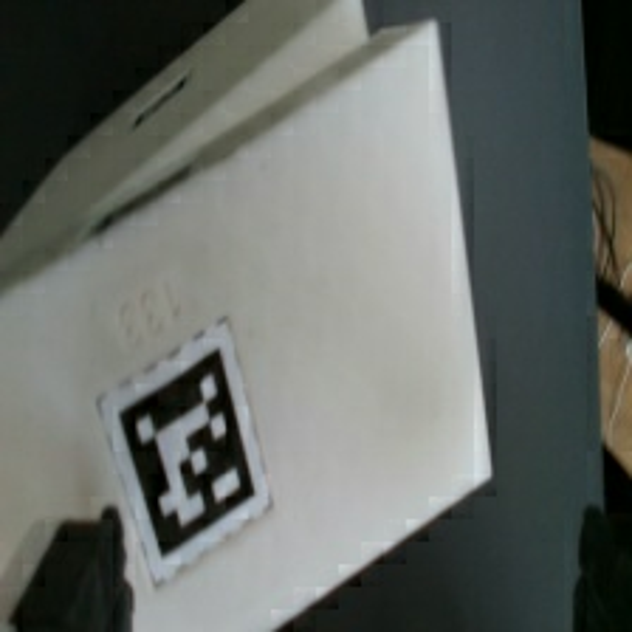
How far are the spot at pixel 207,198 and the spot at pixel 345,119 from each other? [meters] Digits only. 0.026
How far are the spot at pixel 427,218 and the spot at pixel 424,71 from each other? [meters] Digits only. 0.016
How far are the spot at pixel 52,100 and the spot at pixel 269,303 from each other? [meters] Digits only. 0.188
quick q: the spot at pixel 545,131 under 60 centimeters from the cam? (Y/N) Y
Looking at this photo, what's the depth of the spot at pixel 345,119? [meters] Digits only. 0.082
